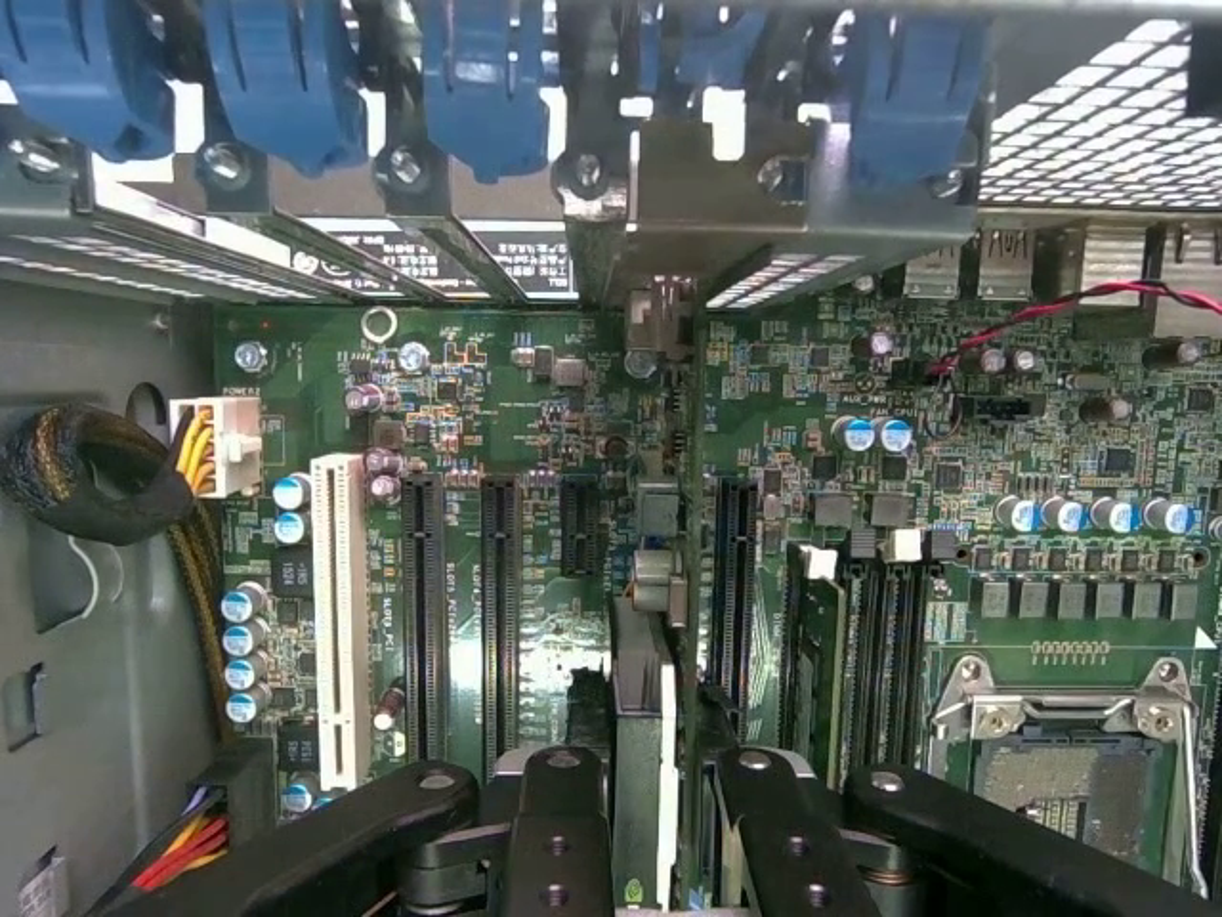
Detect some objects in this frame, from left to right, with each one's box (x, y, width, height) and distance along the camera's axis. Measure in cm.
1. blue plastic latch: [0, 0, 174, 162], 7.0 cm
2. black braided cable: [0, 403, 231, 334], 13.9 cm
3. red wire: [134, 818, 93, 72], 18.0 cm
4. white power connector: [170, 395, 92, 104], 17.7 cm
5. blue plastic latch: [202, 0, 165, 178], 6.9 cm
6. green circuit board: [216, 294, 1006, 585], 19.8 cm
7. blue plastic latch: [416, 0, 134, 183], 7.0 cm
8. blue plastic latch: [676, 4, 92, 86], 7.6 cm
9. blue plastic latch: [840, 13, 149, 174], 7.0 cm
10. red wire: [930, 281, 292, 93], 17.6 cm

